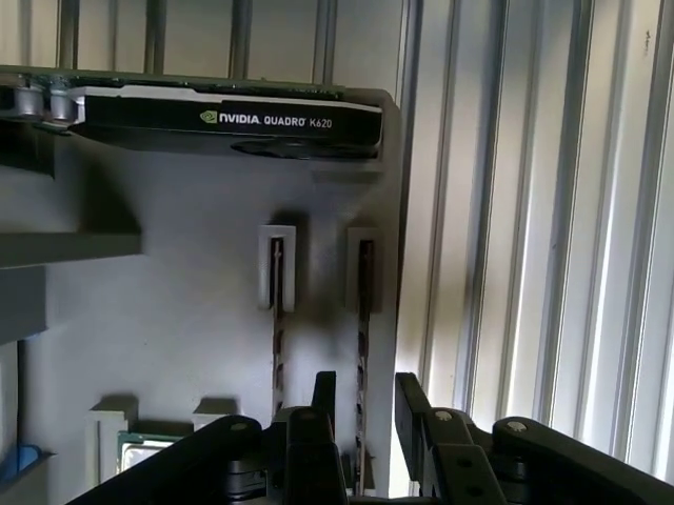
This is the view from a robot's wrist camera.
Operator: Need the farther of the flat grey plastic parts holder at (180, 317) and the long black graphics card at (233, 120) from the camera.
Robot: The flat grey plastic parts holder
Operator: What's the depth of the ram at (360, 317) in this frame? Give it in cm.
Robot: Approximately 18.3cm
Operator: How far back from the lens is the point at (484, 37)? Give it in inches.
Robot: Approximately 7.4in
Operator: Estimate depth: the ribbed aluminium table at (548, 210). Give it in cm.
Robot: Approximately 19.5cm
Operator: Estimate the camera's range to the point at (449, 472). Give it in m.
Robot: Approximately 0.083m
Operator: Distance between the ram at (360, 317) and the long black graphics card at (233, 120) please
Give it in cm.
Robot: Approximately 10.1cm
